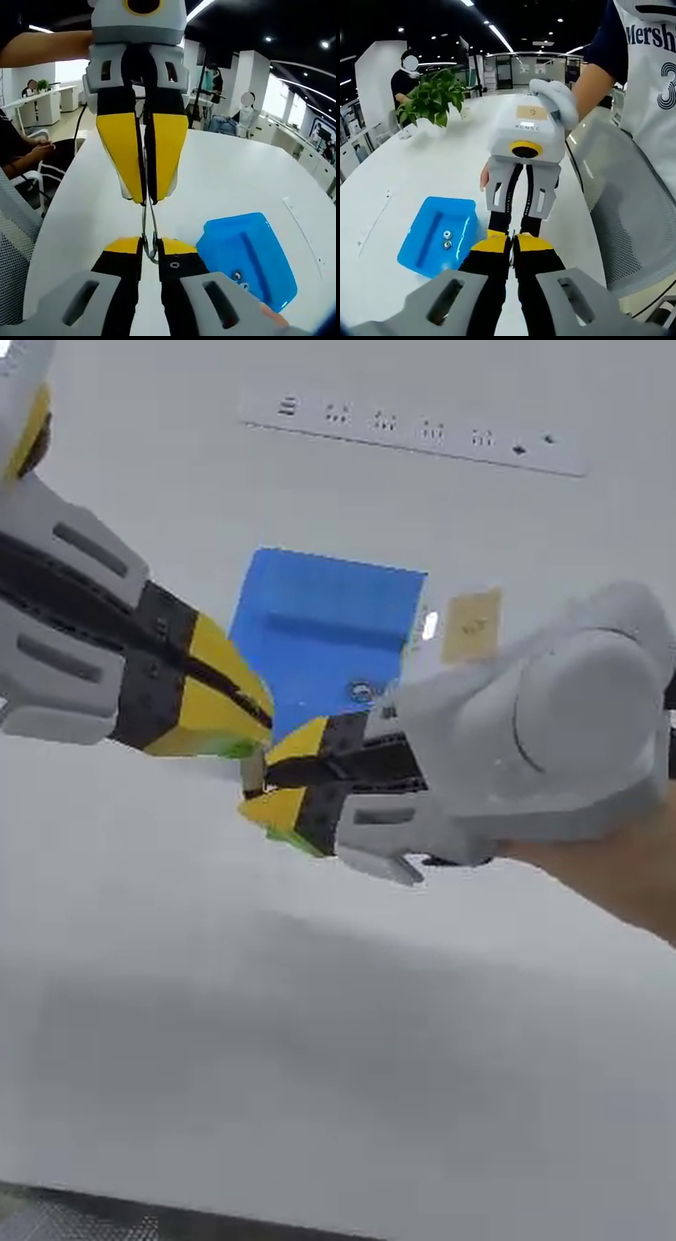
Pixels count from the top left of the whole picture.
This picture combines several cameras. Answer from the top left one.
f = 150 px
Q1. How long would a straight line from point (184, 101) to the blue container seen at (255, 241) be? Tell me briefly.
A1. Close to 24.8 cm.

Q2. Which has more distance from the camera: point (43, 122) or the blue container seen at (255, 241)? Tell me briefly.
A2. My answer is point (43, 122).

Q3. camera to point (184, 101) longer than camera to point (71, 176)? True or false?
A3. false

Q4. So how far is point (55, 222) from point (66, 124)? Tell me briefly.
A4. Straight line: 308.1 cm.

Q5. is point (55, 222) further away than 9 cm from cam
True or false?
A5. true

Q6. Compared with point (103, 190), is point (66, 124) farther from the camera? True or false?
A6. true

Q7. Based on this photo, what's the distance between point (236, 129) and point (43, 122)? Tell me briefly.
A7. approx 373.2 cm

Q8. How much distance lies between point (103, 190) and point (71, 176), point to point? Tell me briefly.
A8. Estimated: 8.9 cm.

